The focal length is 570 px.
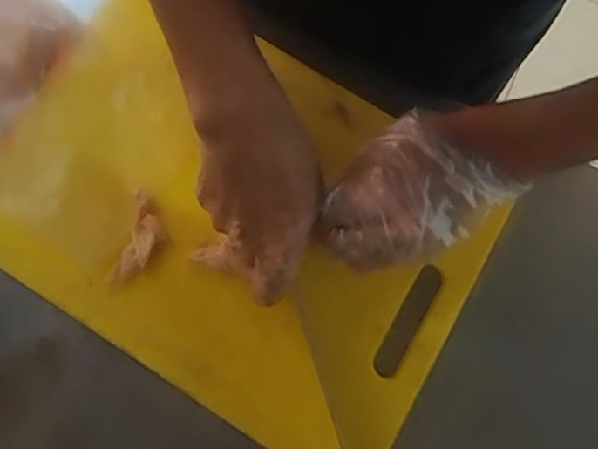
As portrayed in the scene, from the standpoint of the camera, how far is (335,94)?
0.431 m

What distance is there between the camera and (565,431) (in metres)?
0.619

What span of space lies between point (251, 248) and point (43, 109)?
18.2 centimetres

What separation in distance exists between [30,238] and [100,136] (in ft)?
0.274

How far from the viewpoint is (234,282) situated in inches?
16.13

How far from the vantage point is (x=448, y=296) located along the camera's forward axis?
0.439 metres

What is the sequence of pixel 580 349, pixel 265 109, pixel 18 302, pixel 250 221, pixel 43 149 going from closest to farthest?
1. pixel 265 109
2. pixel 250 221
3. pixel 43 149
4. pixel 18 302
5. pixel 580 349

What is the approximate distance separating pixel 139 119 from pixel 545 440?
0.484 meters

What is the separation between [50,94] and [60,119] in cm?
2.0

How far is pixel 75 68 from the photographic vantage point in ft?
1.287

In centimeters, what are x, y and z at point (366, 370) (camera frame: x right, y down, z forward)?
(4.3, 9.6, 42.5)

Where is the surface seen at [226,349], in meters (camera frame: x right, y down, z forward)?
(-0.052, 0.081, 0.405)

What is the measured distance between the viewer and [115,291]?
0.395 meters

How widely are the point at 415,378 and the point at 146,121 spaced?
10.29 inches

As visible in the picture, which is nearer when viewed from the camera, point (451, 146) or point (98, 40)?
point (451, 146)

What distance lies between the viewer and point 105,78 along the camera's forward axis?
399mm

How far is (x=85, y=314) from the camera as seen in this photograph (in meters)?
0.396

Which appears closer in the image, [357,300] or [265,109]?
[265,109]

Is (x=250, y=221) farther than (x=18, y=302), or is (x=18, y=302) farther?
(x=18, y=302)

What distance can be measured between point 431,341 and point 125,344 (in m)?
0.212

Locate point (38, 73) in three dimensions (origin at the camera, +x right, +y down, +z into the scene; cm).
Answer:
(-18.8, -10.8, 38.0)

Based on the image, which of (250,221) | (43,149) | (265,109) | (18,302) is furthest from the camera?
(18,302)

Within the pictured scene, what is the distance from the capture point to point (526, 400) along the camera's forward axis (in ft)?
2.046
